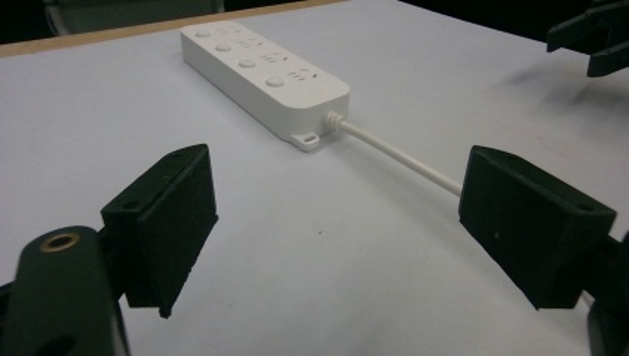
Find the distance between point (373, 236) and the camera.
0.187 m

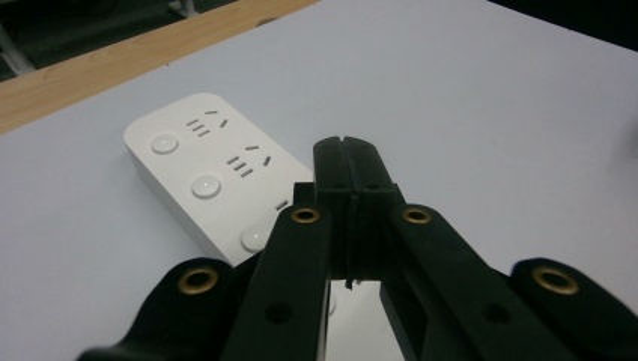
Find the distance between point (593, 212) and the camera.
0.224 m

